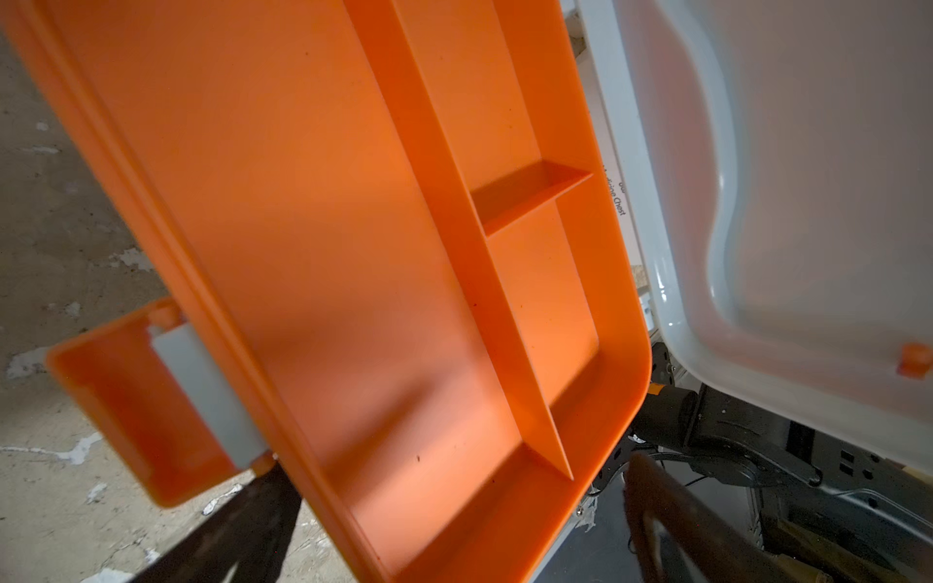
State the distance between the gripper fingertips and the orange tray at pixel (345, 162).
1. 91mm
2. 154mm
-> 1
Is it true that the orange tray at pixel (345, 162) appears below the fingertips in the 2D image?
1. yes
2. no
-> 2
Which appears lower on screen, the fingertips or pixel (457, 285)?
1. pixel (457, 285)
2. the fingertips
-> 2
